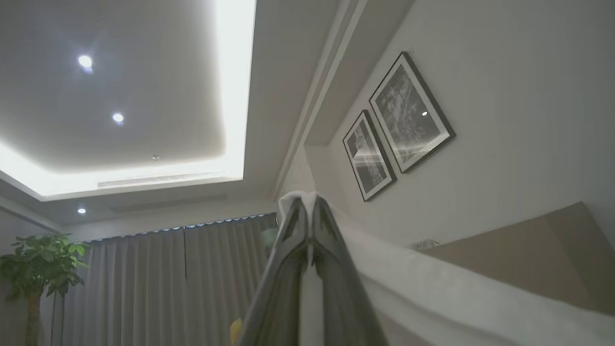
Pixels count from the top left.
Say which is more distant from the camera: the point at x=48, y=37 or the point at x=80, y=133. Reply in plain English.
The point at x=80, y=133 is further.

What's the camera's distance to the point at x=161, y=288? Reply in plain English.
309 centimeters or so.

The point at x=404, y=21 — depth? Reply in plain English.
It's roughly 145 centimeters from the lens.

How far do you reckon the point at x=48, y=37 is from the point at x=46, y=178? Reply in plain English.
I get 187 centimeters.

the depth at the point at x=245, y=118? Reply in plain English.
Approximately 226 centimeters.

